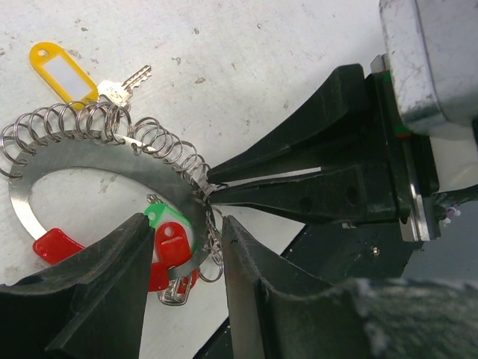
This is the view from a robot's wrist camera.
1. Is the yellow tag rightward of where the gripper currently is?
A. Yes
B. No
B. No
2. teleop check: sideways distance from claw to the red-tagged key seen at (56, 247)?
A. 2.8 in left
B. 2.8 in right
A. 2.8 in left
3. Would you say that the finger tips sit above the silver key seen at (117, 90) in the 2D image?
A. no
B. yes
A. no
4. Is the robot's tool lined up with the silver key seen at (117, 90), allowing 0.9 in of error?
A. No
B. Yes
A. No
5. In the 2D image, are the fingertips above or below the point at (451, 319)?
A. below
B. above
B. above
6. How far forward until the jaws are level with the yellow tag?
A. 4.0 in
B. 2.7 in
A. 4.0 in
